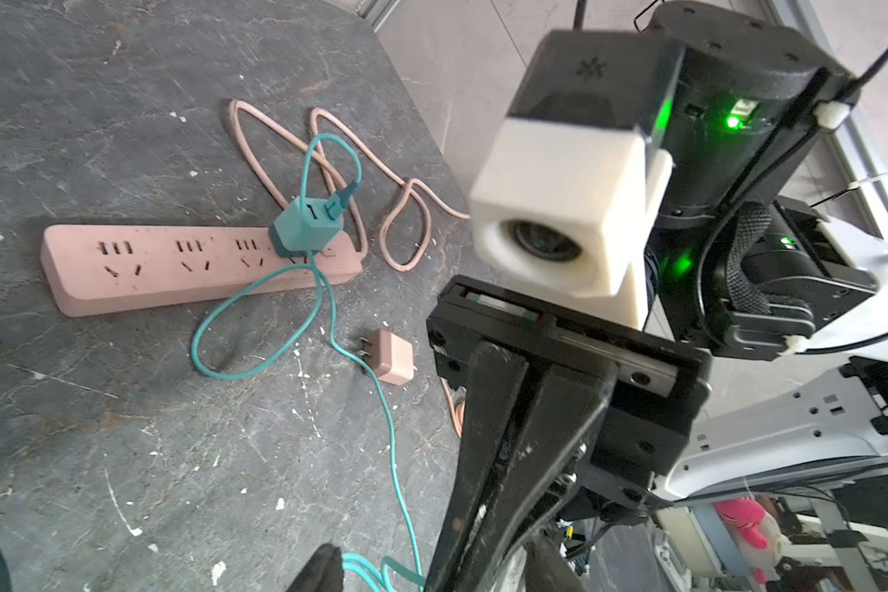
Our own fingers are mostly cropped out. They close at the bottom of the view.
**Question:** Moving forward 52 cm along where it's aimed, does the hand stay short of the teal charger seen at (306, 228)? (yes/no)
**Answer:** No.

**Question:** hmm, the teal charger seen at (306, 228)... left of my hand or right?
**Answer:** My answer: left.

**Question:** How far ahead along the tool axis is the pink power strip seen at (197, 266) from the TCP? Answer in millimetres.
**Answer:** Looks like 201 mm.

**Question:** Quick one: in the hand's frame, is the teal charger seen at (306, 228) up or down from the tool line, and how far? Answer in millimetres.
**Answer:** Go 23 mm up.

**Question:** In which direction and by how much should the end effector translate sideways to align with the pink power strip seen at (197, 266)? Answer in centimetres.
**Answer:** 16.0 cm left, roughly.

